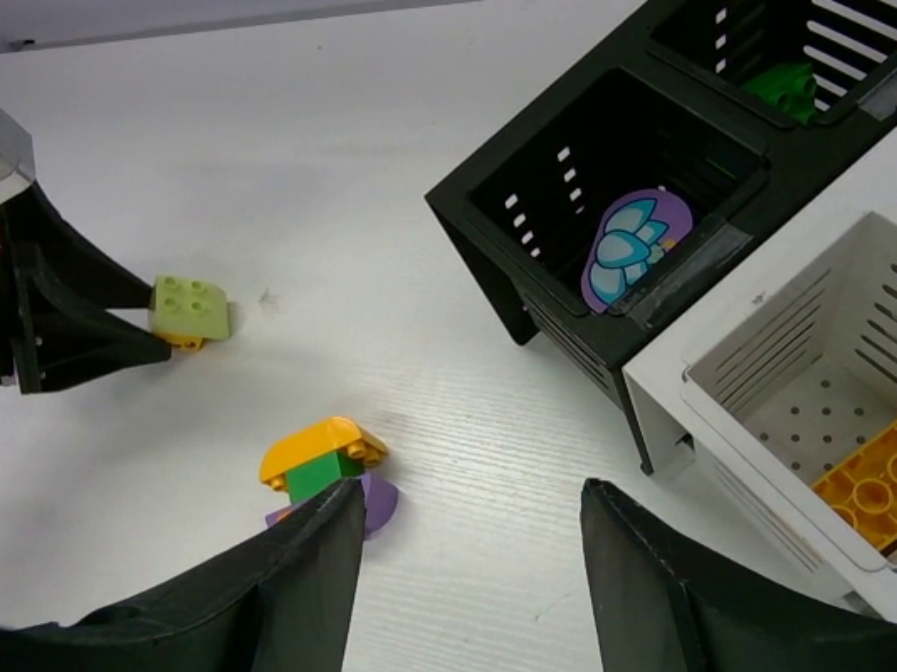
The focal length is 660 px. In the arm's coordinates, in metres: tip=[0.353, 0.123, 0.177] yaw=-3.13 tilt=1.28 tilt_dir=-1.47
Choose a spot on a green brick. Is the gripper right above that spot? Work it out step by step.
Green brick: at (185, 306)
Going straight down, the gripper lands at: (597, 592)
Offset right in the picture ~ -0.239 m
Offset up in the picture ~ 0.181 m
Picture right, in the arm's axes = (cos(yaw), sin(yaw)) = (cos(-3.13), sin(-3.13)) = (-1.000, -0.012)
Picture up, in the arm's axes = (-sin(yaw), cos(yaw)) = (0.012, -1.000)
Move = offset right * picture right + offset up * picture up = -0.239 * (-1.000, -0.012) + 0.181 * (0.012, -1.000) = (0.241, -0.178) m
New position = tip + move = (0.353, 0.123) + (0.241, -0.178) = (0.594, -0.055) m
Distance to move = sqrt(0.241**2 + (-0.178)**2) = 0.300 m
Lined up (within 0.02 m)? 0.300 >= 0.02, so no
